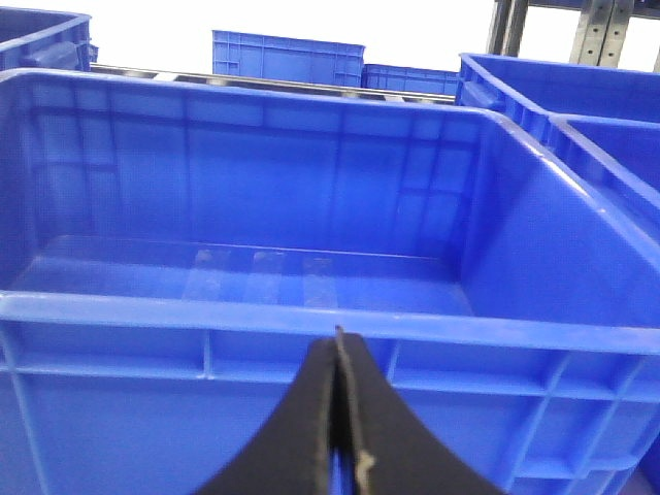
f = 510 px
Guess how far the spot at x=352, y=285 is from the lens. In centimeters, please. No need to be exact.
48 centimetres

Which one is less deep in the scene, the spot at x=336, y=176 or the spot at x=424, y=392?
the spot at x=424, y=392

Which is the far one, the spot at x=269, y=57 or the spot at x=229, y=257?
the spot at x=269, y=57

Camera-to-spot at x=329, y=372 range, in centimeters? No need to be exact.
9 centimetres

